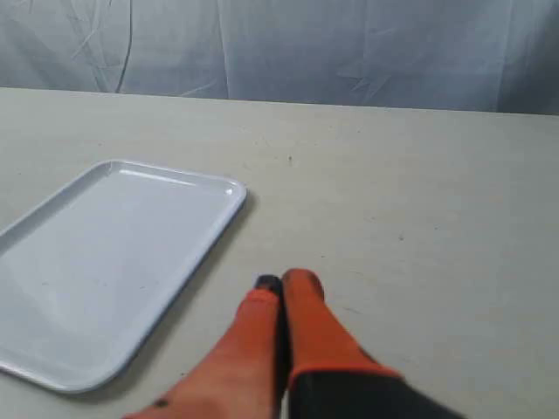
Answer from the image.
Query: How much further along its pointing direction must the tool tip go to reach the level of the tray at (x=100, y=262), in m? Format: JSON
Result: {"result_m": 0.242}
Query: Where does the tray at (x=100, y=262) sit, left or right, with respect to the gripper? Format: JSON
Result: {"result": "left"}
